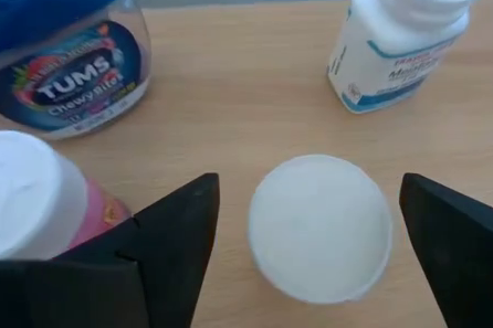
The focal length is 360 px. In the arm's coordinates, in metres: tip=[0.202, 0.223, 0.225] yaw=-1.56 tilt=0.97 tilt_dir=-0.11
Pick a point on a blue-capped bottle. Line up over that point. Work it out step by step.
Blue-capped bottle: pixel (35, 35)
Spot straight below the gripper: (309, 193)
Gap right in the picture ~ -0.092 m
Gap up in the picture ~ 0.047 m
Picture right, in the arm's axes = (cos(yaw), sin(yaw)) = (cos(-1.56), sin(-1.56)) = (0.011, -1.000)
Picture up, in the arm's axes = (-sin(yaw), cos(yaw)) = (1.000, 0.011)
Move = gap right * picture right + gap up * picture up = -0.092 * (0.011, -1.000) + 0.047 * (1.000, 0.011) = (0.046, 0.093) m
Goal = tip + move = (0.202, 0.223) + (0.046, 0.093) = (0.248, 0.316) m
Distance to move = sqrt(0.046**2 + 0.093**2) = 0.104 m
Lined up before moving (within 0.02 m)? 0.104 >= 0.02, so no
